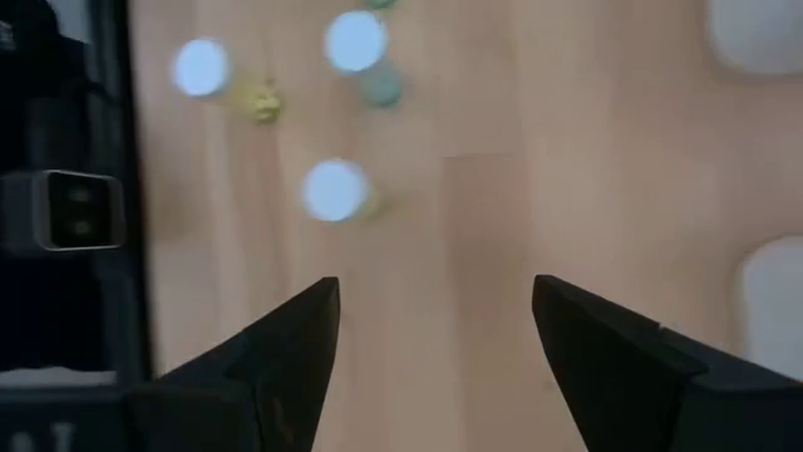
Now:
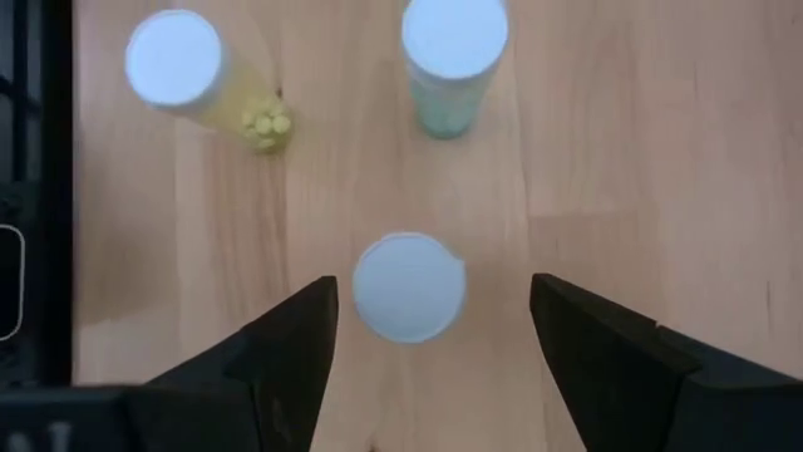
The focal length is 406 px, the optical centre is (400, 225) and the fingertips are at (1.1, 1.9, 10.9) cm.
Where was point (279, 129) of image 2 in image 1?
[271, 106]
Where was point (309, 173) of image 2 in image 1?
[293, 135]
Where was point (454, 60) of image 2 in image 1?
[355, 59]
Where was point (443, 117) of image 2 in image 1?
[369, 93]
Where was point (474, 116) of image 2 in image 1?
[400, 88]
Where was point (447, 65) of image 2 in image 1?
[354, 63]
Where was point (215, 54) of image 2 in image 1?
[224, 65]
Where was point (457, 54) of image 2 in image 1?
[358, 56]
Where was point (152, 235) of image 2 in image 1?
[193, 182]
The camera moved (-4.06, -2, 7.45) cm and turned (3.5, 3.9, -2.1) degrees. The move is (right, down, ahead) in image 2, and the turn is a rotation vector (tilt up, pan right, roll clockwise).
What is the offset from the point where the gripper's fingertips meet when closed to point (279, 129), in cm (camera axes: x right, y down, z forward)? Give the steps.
Same point in image 1: (271, 106)
Lens distortion: small
Without the rotation = (271, 106) rotated by (-3.5, -3.9, 2.1) degrees = (246, 125)
Parallax in x = 246 - 279 = -33 px
Pixels from centre = 246 - 400 = -154 px
Depth = (focal length * move right - pixels from centre * move ahead) / parallax = (406 * (-4.06) - (-154) * 7.45) / (-33) = (-1648.36 - (-1147.3)) / (-33) = -501.06 / (-33) = 15.2 cm
Right of the camera = (x - centre x) * depth / focal length = (279 - 400) * 15.2 / 406 = -4.5 cm
Down from the camera = (y - centre y) * depth / focal length = (129 - 225) * 15.2 / 406 = -3.6 cm
From the fingertips = (right, down, depth) - fingertips = (-4.5, -3.6, 15.2) - (1.1, 1.9, 10.9) = (-5.6, -5.5, 4.3) cm
Is that point where the fingertips would close? no
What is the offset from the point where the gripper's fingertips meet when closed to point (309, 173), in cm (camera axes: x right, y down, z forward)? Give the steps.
Same point in image 1: (293, 135)
Lens distortion: small
Without the rotation = (293, 135) rotated by (-3.5, -3.9, 2.1) degrees = (267, 155)
Parallax in x = 267 - 309 = -42 px
Pixels from centre = 267 - 400 = -133 px
Depth = (focal length * move right - pixels from centre * move ahead) / parallax = (406 * (-4.06) - (-133) * 7.45) / (-42) = (-1648.36 - (-990.85)) / (-42) = -657.51 / (-42) = 15.7 cm
Right of the camera = (x - centre x) * depth / focal length = (309 - 400) * 15.7 / 406 = -3.5 cm
Down from the camera = (y - centre y) * depth / focal length = (173 - 225) * 15.7 / 406 = -2.0 cm
From the fingertips = (right, down, depth) - fingertips = (-3.5, -2.0, 15.7) - (1.1, 1.9, 10.9) = (-4.6, -3.9, 4.8) cm
Is that point where the fingertips would close? no
